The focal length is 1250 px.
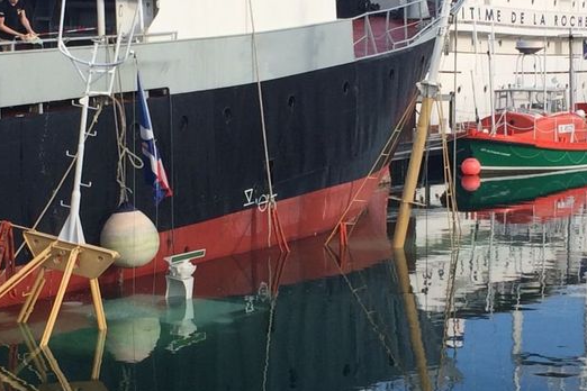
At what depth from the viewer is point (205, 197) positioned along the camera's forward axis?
17655mm

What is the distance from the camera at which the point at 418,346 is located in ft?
45.7

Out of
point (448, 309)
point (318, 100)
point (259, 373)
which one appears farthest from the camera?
point (318, 100)

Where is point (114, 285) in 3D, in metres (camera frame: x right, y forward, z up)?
(-2.34, 16.30, -1.18)

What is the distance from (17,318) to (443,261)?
730cm

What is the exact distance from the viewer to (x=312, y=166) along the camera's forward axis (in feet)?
64.9

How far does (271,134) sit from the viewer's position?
18.6 meters

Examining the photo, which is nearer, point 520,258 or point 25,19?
point 25,19

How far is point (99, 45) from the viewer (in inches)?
624

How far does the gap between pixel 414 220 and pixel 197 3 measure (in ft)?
25.3

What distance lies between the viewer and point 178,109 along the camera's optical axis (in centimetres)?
1705

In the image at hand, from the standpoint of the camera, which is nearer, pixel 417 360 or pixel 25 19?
pixel 417 360

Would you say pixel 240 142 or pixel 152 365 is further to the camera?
pixel 240 142

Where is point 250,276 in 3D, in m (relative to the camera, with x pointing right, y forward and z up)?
(-0.60, 17.26, -1.13)

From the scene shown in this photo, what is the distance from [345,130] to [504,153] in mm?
12979

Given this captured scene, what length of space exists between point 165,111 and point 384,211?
26.2ft

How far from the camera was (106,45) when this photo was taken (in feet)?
52.3

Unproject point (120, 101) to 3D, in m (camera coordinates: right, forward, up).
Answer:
(-2.21, 15.98, 1.20)

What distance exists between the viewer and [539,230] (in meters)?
22.9

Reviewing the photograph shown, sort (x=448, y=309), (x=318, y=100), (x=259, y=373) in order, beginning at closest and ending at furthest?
(x=259, y=373), (x=448, y=309), (x=318, y=100)

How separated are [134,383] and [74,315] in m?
2.65

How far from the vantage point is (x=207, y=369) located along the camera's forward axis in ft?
42.3

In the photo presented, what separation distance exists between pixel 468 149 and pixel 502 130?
2469mm
